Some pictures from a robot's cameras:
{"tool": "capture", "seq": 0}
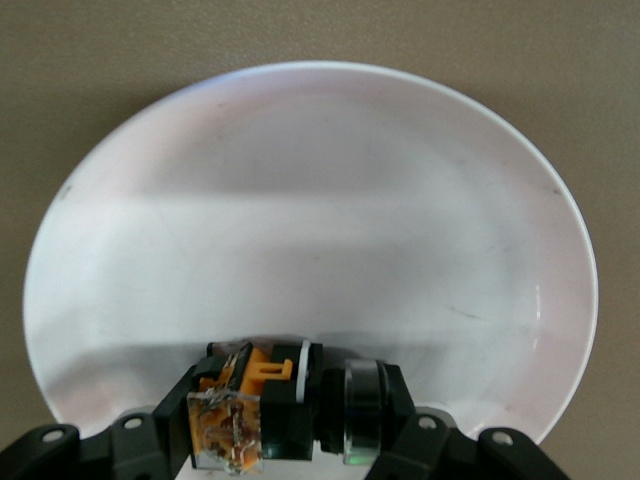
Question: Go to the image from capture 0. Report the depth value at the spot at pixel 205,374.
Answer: 131 mm

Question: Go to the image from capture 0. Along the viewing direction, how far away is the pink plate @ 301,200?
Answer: 122 mm

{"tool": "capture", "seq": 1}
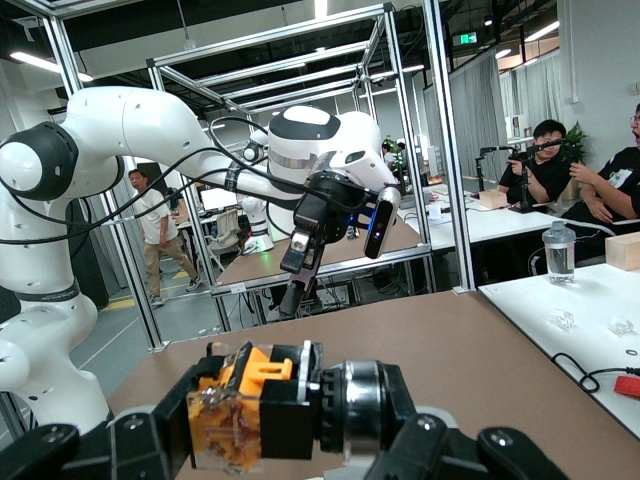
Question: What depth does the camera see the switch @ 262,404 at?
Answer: 119 mm

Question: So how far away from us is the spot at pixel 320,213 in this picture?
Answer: 492 mm

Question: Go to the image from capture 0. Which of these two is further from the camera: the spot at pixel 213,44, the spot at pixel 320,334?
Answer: the spot at pixel 320,334

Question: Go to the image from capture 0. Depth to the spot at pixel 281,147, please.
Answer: 115 mm

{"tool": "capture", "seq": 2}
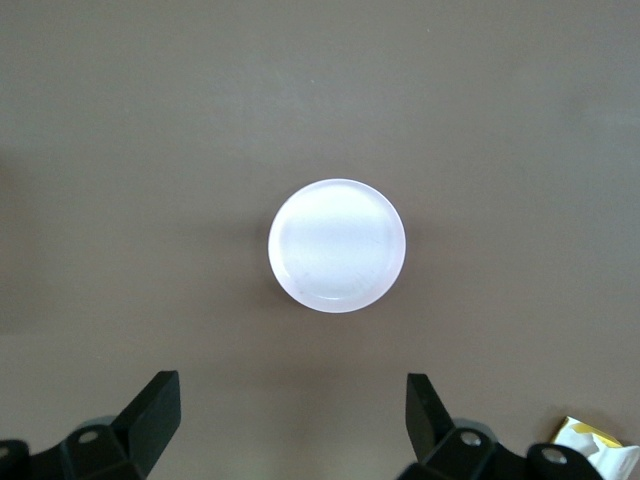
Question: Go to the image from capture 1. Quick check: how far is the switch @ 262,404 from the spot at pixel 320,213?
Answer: 383 mm

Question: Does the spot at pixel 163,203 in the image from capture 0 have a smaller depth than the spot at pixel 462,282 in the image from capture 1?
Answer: yes

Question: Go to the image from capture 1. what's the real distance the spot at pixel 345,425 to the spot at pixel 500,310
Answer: 1169 mm

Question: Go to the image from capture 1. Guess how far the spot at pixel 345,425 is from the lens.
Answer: 124 mm

